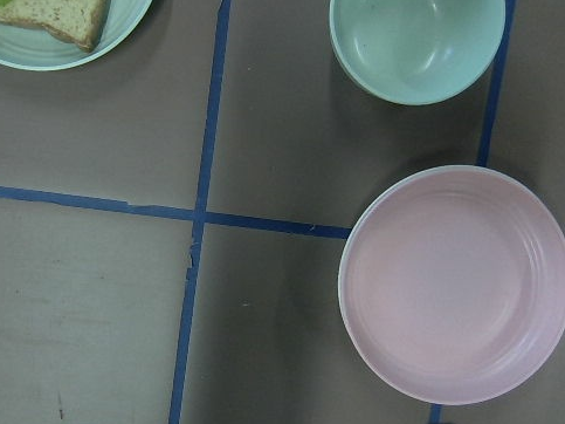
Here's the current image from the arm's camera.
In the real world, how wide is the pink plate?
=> About 0.200 m.
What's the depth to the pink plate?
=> About 0.488 m.
